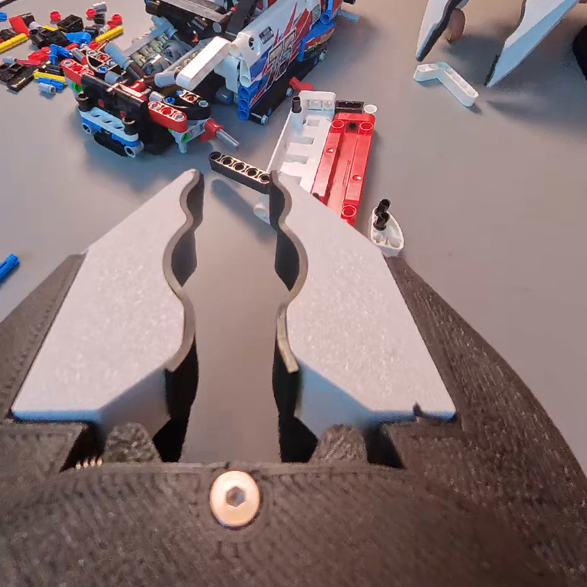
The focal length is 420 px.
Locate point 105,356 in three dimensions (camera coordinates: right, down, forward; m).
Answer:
(-0.033, 0.010, 0.071)

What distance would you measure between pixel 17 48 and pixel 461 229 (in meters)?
0.308

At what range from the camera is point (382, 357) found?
7.8 cm

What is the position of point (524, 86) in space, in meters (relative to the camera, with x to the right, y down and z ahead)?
(0.155, -0.145, 0.285)

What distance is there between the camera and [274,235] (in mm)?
203

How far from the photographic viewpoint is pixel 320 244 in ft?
0.330

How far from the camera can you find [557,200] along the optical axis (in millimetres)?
240

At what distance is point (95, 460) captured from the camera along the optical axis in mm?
67

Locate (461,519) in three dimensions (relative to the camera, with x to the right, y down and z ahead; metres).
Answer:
(0.019, 0.025, 0.058)

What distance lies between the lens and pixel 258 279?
0.192 m

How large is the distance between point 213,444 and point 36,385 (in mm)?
103

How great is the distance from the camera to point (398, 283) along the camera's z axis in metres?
0.093

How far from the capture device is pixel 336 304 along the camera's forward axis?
0.087 meters

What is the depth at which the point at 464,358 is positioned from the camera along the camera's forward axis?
80 mm
